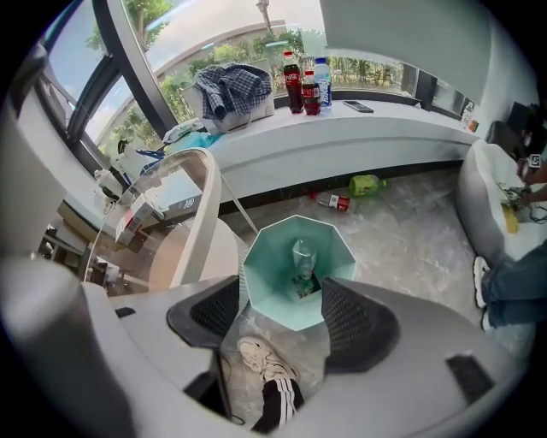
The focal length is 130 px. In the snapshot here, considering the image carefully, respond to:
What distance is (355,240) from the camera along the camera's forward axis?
0.502 metres

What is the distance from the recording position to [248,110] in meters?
0.382

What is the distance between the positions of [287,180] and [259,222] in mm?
264

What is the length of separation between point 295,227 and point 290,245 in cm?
6.2

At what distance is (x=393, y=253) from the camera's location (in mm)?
425

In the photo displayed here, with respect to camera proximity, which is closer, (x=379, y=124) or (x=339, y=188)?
(x=379, y=124)

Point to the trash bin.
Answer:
[267,287]

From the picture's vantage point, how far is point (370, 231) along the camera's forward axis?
1.652 ft

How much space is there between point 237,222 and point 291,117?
1.906 ft

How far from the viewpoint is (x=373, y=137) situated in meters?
0.409

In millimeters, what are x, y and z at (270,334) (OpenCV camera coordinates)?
(-25, 418, 364)

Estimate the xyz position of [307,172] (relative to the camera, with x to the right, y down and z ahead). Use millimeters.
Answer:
(134, -200, 557)

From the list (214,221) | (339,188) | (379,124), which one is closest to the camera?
(214,221)

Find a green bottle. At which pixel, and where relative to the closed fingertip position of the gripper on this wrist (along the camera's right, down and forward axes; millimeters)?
[366,183], offset (446, -217, 449)

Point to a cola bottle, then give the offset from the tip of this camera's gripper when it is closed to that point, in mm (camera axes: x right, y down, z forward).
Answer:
[330,201], offset (264, -126, 492)

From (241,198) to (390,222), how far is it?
0.773 m

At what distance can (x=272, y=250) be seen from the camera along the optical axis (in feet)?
1.100

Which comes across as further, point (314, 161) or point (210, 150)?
point (314, 161)

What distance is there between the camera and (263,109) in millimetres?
445

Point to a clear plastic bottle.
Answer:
(303, 255)

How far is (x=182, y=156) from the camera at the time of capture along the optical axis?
0.297 metres
